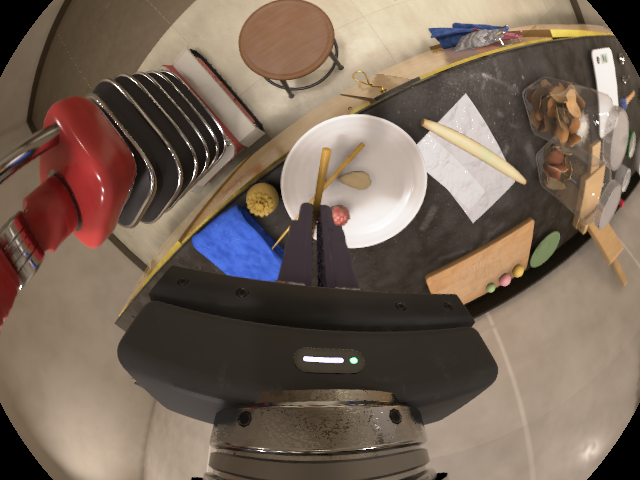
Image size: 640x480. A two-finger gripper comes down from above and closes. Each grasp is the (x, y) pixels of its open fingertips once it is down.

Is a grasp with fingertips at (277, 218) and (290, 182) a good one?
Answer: No

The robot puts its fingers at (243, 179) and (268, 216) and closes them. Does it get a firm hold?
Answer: Yes

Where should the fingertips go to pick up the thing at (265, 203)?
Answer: [[250, 171], [273, 217]]

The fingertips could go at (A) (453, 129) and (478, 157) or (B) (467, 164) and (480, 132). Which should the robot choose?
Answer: B

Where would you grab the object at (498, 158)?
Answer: [[477, 165], [488, 141]]

